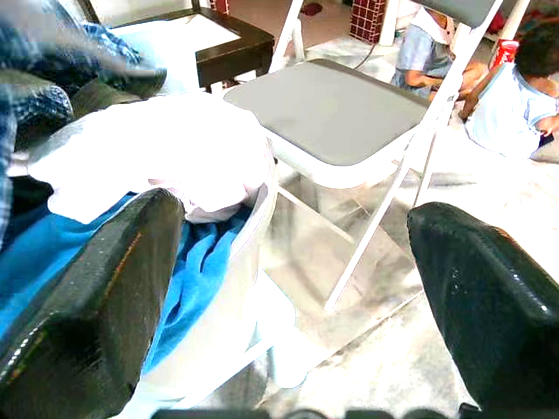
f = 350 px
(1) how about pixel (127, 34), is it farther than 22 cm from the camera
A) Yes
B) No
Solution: A)
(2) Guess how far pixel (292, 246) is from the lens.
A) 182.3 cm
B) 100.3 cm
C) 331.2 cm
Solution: B)
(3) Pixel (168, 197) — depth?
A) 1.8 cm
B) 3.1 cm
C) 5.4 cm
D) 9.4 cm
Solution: D)
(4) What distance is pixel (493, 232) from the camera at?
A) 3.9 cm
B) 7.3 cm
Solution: B)
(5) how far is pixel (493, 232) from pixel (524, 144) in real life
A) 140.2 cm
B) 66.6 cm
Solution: A)
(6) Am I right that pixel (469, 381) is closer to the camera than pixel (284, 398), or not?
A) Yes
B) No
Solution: A)
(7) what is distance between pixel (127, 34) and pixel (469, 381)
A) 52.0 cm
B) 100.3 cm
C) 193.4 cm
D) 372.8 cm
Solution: A)
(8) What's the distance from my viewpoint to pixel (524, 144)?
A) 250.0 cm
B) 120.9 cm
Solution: B)
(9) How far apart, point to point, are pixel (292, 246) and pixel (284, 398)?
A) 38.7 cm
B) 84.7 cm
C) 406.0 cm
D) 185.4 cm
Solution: A)
